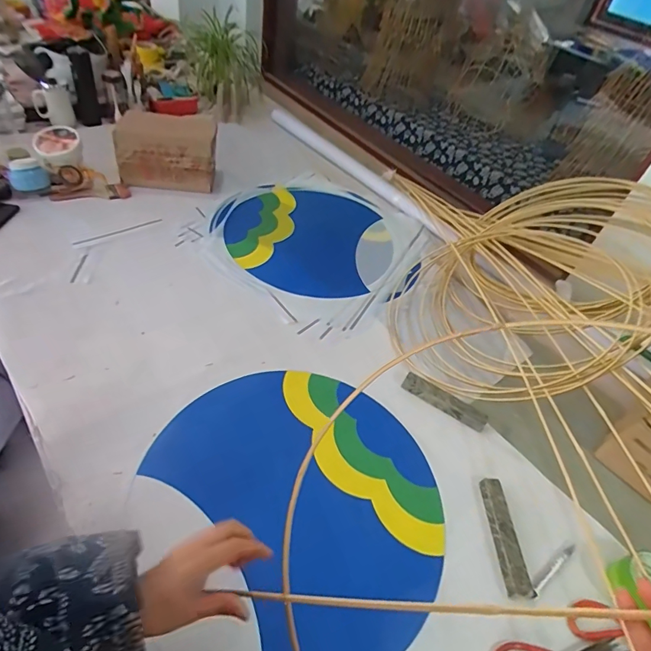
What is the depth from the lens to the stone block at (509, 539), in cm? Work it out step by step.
Edge pixels: (488, 478), (522, 598)
True size parallel to the image plane ≈ 20.8 cm
Apparent size = √((522 - 488)² + (598 - 478)²) = 125 px
Focal length ≈ 420 px
Depth = focal length × true size / apparent size = 420 × 20.8 / 125 = 69.9 cm
